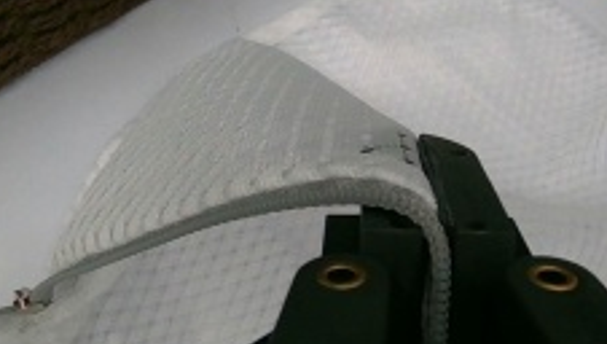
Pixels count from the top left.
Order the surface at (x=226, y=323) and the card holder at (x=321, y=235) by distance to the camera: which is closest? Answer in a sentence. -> The camera can't see the card holder from here.
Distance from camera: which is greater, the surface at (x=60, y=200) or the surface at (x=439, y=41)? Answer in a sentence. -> The surface at (x=439, y=41) is further.
